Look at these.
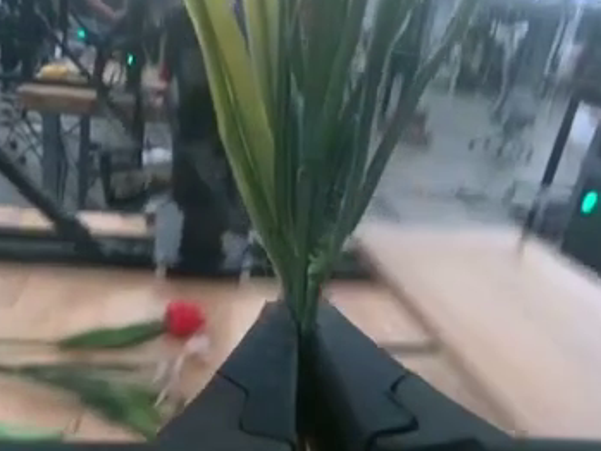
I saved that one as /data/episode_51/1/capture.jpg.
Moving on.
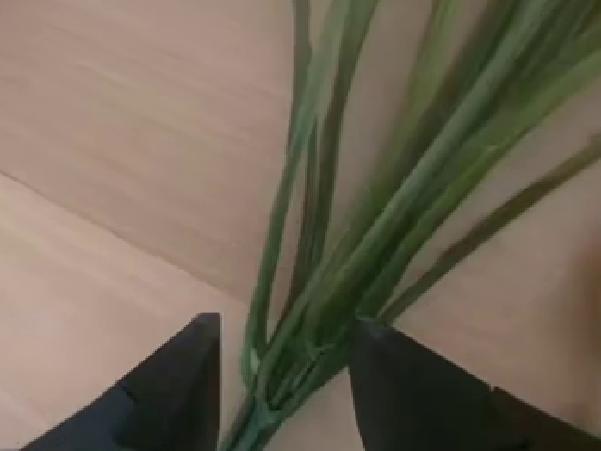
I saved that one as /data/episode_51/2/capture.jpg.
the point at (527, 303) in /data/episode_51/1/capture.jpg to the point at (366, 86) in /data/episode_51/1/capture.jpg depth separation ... 32.5 cm.
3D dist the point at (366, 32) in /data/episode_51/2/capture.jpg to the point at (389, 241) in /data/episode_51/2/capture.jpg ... 4.8 cm.
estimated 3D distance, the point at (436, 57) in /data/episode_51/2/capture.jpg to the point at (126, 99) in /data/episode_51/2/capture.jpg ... 7.2 cm.
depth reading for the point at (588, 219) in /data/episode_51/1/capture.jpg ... 352.7 cm.
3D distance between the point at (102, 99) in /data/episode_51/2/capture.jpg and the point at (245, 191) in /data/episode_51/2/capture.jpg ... 4.2 cm.
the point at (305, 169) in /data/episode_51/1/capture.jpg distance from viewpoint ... 9.3 cm.
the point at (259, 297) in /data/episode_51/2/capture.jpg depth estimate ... 12.7 cm.
